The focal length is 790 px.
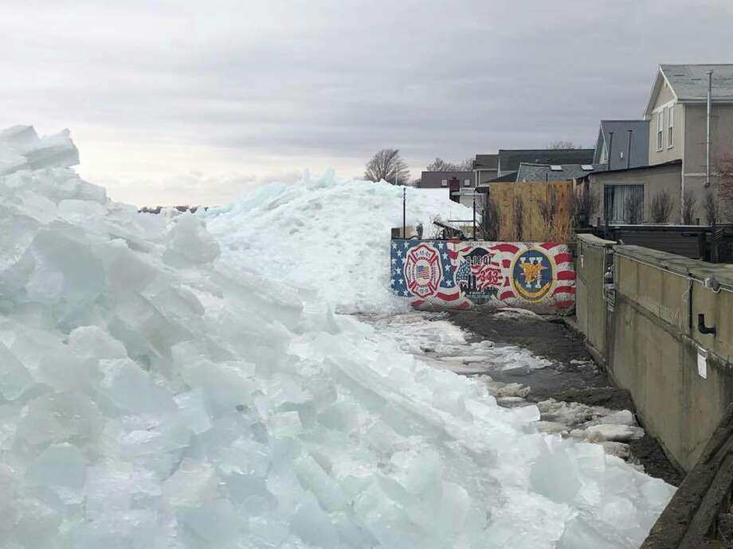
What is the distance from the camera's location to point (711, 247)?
1495cm

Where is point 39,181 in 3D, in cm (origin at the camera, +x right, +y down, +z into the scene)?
(-255, -72, 613)

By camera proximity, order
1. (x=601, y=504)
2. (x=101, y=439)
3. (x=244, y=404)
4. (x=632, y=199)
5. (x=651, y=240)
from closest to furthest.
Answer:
(x=101, y=439) → (x=244, y=404) → (x=601, y=504) → (x=651, y=240) → (x=632, y=199)

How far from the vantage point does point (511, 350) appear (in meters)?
15.3

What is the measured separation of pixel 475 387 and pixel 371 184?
21.7m

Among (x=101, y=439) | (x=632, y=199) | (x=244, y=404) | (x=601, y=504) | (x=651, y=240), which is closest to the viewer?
(x=101, y=439)

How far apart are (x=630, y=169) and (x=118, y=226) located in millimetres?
23627

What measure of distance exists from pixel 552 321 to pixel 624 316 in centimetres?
750

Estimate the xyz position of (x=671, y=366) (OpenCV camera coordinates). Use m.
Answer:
(3.28, 0.99, 8.47)

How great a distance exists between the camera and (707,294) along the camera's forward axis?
7.13 metres

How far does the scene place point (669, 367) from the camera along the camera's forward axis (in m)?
8.54

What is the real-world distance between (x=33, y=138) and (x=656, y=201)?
22.0 metres

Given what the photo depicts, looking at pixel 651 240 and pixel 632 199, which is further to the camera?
pixel 632 199

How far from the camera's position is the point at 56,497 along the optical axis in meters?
3.50

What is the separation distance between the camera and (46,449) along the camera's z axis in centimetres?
362

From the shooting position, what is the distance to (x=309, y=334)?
22.6 ft

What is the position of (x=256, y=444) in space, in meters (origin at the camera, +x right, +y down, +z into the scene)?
(-0.61, 0.95, 4.41)

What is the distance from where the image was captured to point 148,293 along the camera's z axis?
5.14 m

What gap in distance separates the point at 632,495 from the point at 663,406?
283 cm

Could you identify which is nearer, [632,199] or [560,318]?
[560,318]

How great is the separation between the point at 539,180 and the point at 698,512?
36982mm

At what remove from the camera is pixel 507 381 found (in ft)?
41.2

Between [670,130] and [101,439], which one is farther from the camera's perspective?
[670,130]
